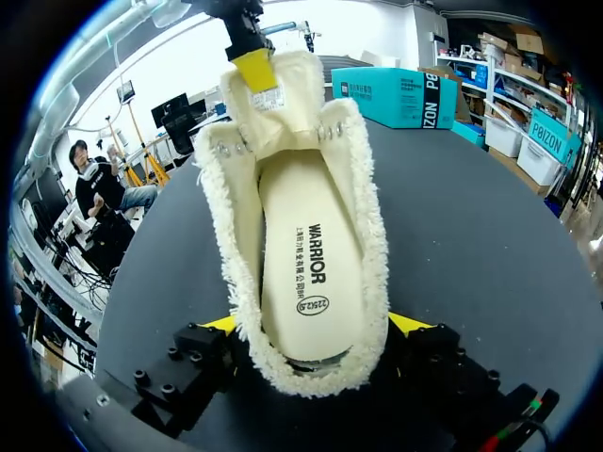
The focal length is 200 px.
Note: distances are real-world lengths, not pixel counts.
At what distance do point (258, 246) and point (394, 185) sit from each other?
0.172m

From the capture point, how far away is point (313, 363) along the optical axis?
0.076m

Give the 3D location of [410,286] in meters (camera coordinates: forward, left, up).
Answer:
(0.126, -0.068, -0.033)

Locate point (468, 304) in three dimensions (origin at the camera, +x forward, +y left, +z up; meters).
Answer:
(0.107, -0.113, -0.048)

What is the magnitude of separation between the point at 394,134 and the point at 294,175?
0.313m

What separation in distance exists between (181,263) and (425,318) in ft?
0.698

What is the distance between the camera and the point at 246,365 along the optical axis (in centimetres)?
9.0

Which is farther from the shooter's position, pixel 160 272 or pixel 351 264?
pixel 160 272

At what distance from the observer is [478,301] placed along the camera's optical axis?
4.17 inches

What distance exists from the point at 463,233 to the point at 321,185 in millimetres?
143

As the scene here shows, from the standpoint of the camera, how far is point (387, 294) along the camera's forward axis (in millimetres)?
125

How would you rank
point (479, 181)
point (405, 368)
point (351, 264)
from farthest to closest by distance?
1. point (479, 181)
2. point (351, 264)
3. point (405, 368)

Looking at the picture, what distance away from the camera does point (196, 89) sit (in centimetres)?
196.3

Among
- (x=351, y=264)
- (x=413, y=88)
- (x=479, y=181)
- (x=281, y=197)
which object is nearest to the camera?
(x=351, y=264)

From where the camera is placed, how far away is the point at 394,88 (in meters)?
0.293

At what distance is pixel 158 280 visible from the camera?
0.150 m

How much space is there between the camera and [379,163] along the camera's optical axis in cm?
25.1

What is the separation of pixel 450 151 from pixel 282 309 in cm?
39.5

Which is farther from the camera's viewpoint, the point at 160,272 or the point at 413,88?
the point at 413,88

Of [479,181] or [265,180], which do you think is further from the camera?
[479,181]

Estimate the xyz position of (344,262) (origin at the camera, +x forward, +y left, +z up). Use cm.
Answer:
(10.1, -1.6, -1.2)

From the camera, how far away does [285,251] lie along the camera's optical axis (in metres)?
0.114

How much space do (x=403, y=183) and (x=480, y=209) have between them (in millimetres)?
106
